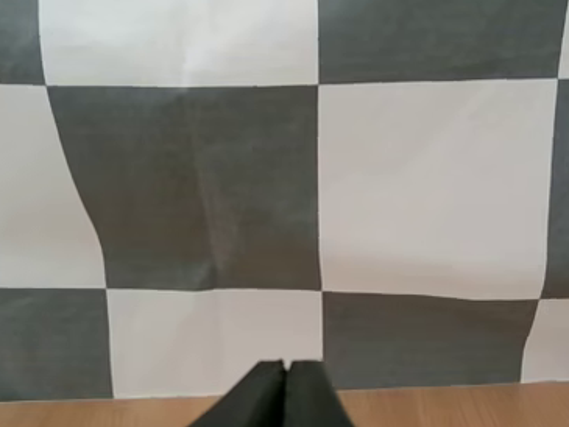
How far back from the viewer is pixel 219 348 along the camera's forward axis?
0.47 metres

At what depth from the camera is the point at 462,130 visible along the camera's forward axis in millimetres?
383

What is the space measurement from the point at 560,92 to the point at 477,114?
0.06 metres

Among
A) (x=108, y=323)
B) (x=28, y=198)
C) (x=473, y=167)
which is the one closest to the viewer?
(x=473, y=167)

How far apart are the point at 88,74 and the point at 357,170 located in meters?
0.17

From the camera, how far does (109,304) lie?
0.46 meters

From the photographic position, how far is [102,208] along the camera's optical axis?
423 millimetres

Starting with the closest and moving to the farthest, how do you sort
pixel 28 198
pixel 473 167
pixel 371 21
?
pixel 371 21 < pixel 473 167 < pixel 28 198

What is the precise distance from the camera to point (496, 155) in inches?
15.31

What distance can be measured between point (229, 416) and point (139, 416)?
0.40m

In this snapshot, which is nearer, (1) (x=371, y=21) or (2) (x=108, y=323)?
(1) (x=371, y=21)

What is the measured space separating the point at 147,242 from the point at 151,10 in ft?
0.52

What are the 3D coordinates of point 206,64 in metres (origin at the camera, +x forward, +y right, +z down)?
(0.367, -0.045, -0.088)

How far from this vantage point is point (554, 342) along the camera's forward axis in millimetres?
444

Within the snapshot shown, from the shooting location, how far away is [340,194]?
15.75 inches

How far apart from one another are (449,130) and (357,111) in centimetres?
6.2

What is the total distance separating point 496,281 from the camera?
42.2 cm

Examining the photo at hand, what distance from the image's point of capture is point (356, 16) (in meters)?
0.36

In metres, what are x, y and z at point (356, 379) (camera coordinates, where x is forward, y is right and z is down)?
(0.464, 0.056, 0.129)

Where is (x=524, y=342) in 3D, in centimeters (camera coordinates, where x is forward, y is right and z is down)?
(44.3, 18.4, 9.9)

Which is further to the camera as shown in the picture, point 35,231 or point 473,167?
point 35,231

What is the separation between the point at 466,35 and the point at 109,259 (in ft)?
0.94

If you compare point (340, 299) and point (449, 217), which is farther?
point (340, 299)
